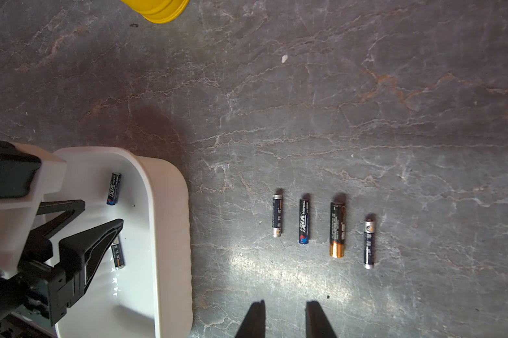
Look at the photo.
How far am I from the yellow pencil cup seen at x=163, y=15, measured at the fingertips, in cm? About 30.6 cm.
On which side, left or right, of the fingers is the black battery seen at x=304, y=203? Hmm, right.
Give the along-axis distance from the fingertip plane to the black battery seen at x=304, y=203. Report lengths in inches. About 5.0 in, forward only.
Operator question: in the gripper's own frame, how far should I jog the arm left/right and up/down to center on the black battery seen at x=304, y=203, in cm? Move 2.1 cm right and 2.0 cm down.
